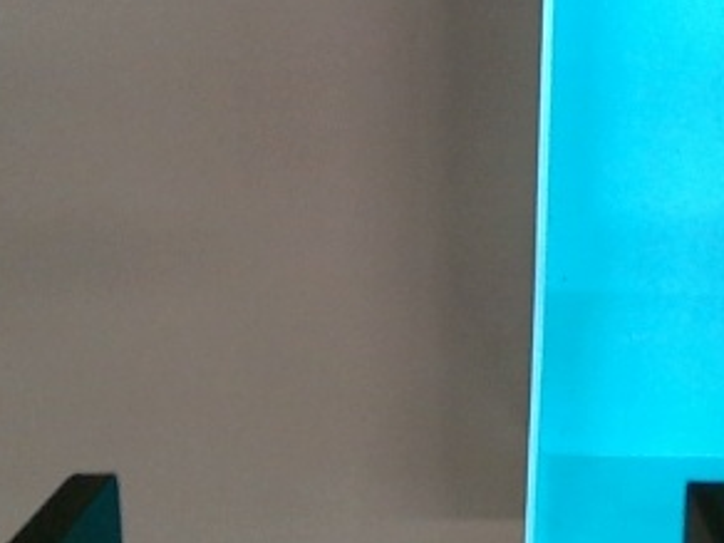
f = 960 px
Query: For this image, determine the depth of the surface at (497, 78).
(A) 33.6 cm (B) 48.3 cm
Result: (B)
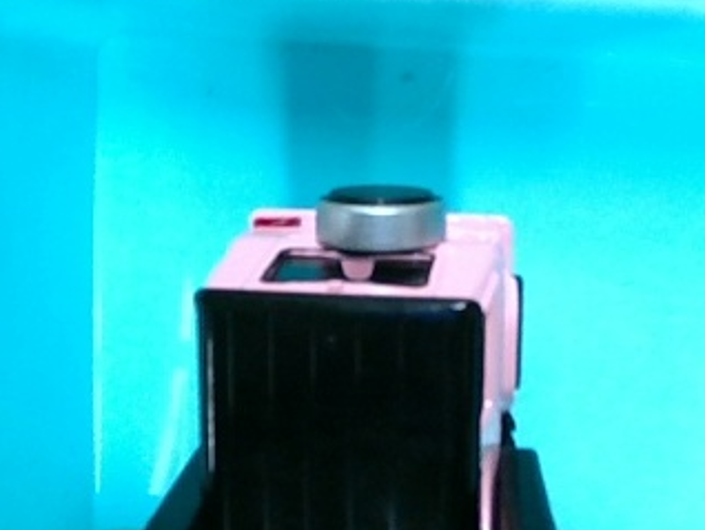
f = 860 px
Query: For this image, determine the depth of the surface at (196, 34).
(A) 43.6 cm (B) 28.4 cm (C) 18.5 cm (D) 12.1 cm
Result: (B)
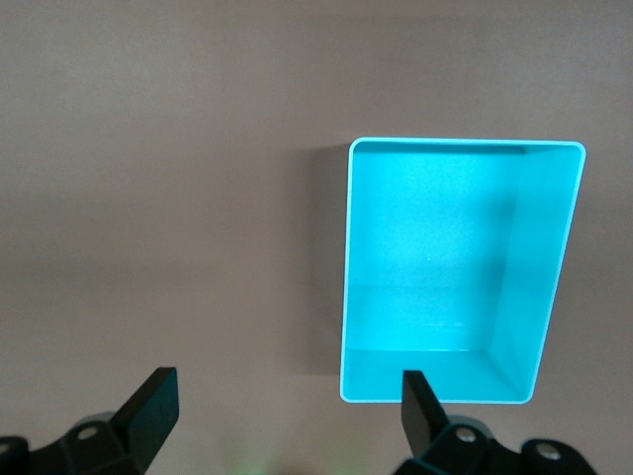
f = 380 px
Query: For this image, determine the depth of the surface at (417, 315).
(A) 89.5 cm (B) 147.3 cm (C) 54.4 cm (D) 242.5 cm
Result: (C)
